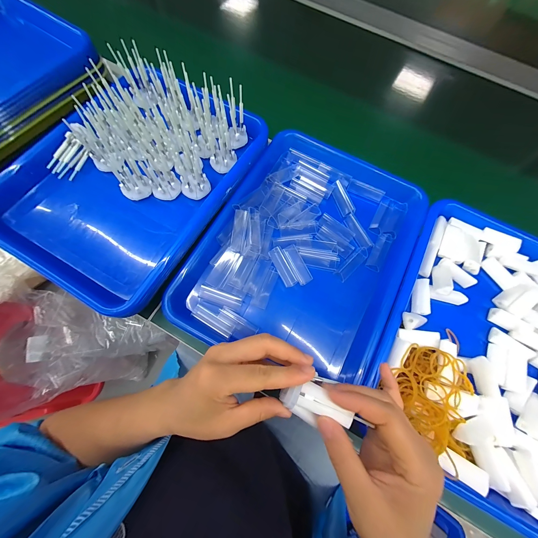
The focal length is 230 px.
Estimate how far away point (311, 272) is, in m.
0.286
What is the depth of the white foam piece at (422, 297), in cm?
29.2
